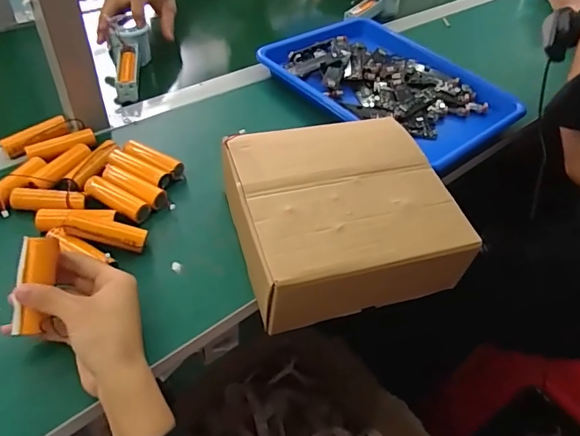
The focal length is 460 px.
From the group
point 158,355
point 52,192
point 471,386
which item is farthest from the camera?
point 471,386

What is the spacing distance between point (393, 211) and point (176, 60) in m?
0.530

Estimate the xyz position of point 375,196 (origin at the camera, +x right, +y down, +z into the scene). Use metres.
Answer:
(0.079, -0.022, 0.421)

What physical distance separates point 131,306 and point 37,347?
10.0 centimetres

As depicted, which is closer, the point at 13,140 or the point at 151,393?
the point at 151,393

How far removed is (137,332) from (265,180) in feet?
0.530

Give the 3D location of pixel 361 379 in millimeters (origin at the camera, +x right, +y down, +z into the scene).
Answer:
(124, 271, 814)

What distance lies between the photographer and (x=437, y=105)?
0.638 metres

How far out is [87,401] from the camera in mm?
363

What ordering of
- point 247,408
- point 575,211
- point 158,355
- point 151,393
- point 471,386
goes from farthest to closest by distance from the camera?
point 247,408
point 471,386
point 575,211
point 158,355
point 151,393

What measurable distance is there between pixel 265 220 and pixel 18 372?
8.83 inches

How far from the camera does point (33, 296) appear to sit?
0.353 meters

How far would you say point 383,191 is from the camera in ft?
1.395

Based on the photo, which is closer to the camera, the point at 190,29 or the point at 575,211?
the point at 575,211

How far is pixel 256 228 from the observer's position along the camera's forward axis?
15.17 inches

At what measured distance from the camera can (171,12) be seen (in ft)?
2.333

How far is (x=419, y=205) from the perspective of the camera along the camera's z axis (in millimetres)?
419

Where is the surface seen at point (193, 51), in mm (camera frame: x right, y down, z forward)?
(-272, -478, 1280)

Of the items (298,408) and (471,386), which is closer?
(471,386)

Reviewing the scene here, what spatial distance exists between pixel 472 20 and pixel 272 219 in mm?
785

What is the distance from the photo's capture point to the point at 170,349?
393 millimetres

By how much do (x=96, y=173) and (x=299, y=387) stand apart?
1.847ft

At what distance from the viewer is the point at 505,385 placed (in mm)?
680
